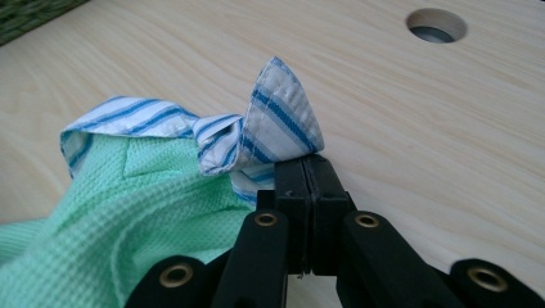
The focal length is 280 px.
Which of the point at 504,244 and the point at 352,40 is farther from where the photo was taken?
the point at 352,40

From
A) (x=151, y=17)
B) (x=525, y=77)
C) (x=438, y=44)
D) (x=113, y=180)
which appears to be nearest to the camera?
(x=113, y=180)

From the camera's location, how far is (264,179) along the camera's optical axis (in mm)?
112

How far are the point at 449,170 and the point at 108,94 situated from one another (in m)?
0.245

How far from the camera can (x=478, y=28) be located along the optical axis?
0.231 metres

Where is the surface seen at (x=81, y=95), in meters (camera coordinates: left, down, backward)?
(0.149, -0.046, -0.217)

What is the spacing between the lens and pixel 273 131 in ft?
0.332

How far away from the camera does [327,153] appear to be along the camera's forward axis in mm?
177

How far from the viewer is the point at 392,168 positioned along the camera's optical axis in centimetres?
16.9

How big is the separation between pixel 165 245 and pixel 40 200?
103 millimetres

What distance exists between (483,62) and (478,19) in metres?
0.055

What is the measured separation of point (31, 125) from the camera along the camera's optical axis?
0.671ft

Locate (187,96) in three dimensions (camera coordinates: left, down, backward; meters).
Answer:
(0.064, -0.043, -0.210)

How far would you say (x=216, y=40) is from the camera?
0.243 m

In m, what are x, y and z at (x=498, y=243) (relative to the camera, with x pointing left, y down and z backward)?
(-0.116, 0.046, -0.143)

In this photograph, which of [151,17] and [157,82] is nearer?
[157,82]

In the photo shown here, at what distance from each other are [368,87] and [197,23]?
16.6 cm

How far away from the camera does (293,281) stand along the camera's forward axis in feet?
0.459

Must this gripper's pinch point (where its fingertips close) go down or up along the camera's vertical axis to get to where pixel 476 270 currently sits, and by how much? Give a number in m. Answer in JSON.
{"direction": "down", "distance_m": 0.017}

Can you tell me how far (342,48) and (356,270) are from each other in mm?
204

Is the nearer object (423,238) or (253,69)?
(423,238)

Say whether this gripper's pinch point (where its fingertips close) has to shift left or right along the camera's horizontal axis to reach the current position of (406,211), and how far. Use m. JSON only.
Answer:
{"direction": "right", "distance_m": 0.066}

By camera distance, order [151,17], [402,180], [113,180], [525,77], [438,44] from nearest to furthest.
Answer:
[113,180]
[402,180]
[525,77]
[438,44]
[151,17]

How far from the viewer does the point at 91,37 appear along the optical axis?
0.256 m

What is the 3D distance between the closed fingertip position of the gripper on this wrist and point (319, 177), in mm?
26

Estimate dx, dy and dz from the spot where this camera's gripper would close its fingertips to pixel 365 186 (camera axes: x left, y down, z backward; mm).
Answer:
(-46, 13, -51)
